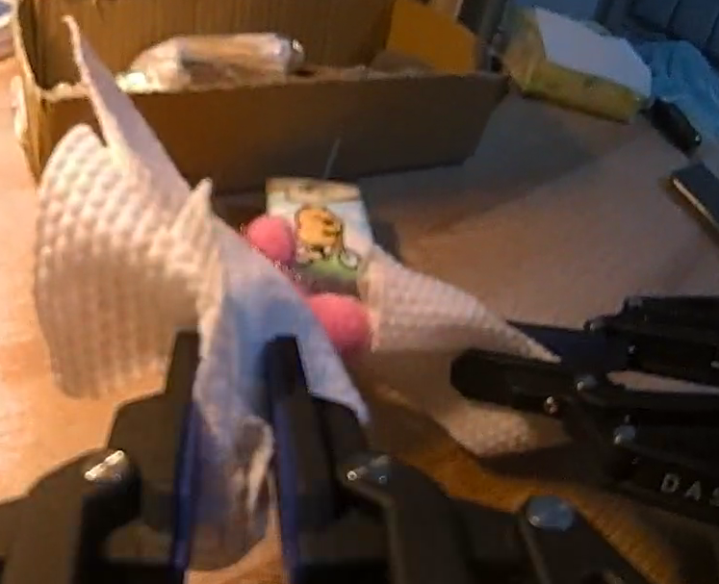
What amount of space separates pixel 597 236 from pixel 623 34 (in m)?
1.895

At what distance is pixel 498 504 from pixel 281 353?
140mm

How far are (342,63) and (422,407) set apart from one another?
0.899 feet

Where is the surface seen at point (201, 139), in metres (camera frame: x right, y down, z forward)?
(-0.068, -0.067, 0.246)

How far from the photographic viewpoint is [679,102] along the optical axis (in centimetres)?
134.2

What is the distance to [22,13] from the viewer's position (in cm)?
23.8

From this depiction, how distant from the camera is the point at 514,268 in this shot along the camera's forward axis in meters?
0.311

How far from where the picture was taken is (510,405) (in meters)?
0.199

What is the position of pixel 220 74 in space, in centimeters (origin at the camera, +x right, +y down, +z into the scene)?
(-6.9, -11.1, 28.2)

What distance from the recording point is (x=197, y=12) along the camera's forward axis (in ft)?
1.045

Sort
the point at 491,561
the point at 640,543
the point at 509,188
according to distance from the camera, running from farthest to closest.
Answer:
the point at 509,188
the point at 640,543
the point at 491,561

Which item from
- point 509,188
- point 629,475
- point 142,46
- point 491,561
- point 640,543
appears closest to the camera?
point 491,561

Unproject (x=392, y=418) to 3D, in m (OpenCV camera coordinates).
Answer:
(0.014, 0.049, 0.227)

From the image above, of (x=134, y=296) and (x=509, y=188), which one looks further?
(x=509, y=188)

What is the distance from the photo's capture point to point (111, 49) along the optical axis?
303mm

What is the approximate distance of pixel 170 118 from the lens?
0.226 meters

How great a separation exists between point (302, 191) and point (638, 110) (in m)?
0.382

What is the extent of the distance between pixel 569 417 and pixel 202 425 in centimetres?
12.7

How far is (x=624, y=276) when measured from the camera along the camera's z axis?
1.102 ft

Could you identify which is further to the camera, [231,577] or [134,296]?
[231,577]

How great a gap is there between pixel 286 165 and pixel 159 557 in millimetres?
241

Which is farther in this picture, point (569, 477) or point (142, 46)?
point (142, 46)

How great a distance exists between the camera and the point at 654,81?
140.7cm
